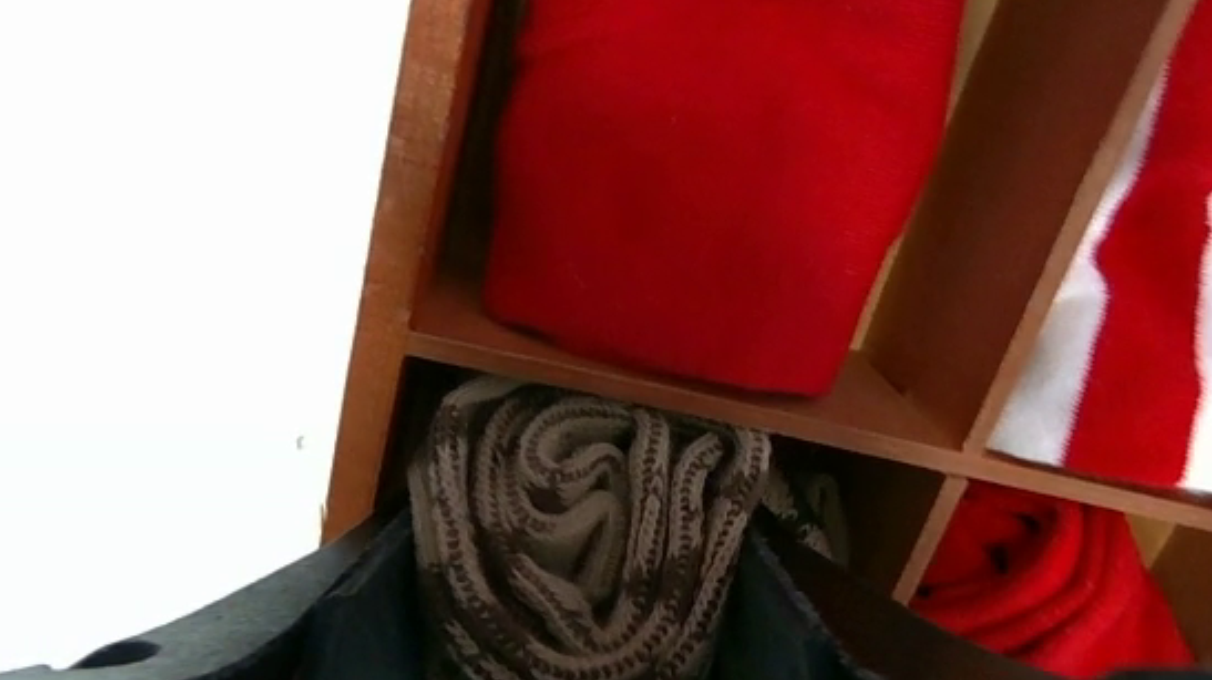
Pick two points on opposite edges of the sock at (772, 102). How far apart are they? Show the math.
Real size ~ 6.1 cm
Opposite edges: (516, 53), (940, 135)
Size in the image = sqrt((940 - 516)**2 + (135 - 53)**2) = 432 px
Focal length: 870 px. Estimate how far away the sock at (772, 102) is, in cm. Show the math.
Depth = focal length * real size / size in the image = 870 * 6.1 / 432 = 12.3 cm
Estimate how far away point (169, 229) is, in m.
0.16
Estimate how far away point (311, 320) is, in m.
0.16
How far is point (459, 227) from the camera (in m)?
0.14
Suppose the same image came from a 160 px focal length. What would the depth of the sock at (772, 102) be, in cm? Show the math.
Depth = focal length * real size / size in the image = 160 * 6.1 / 432 = 2.3 cm
